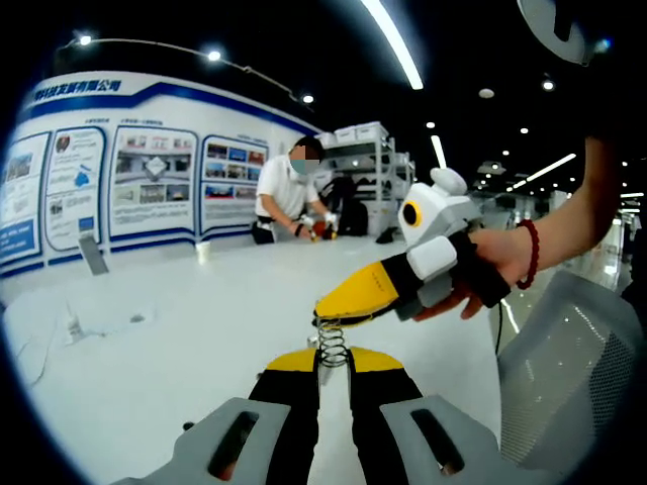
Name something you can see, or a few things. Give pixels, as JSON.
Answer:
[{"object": "spring", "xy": [331, 343]}]

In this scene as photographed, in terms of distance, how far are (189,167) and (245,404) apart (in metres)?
2.402

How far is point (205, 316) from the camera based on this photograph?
37.5cm

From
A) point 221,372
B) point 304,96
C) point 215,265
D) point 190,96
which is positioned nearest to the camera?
point 221,372

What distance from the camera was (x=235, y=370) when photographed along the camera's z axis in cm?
23.5

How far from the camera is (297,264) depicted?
854mm

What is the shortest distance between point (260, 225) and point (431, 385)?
1540 mm

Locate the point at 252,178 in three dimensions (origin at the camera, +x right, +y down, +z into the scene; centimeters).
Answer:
(-96.7, -88.1, 250.7)

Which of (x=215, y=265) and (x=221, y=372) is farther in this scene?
(x=215, y=265)

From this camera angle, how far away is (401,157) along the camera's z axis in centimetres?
315.4

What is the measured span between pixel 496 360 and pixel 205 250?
102.3 cm

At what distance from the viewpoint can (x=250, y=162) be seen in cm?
243.4

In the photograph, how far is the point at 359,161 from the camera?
3.602 meters

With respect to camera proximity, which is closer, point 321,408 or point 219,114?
point 321,408

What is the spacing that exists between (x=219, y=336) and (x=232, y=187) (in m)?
2.355

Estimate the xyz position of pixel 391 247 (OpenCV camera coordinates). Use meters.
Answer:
(0.399, -0.004, 1.309)

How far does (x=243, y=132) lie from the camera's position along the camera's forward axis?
7.404 feet

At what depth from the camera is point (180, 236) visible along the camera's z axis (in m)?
1.820
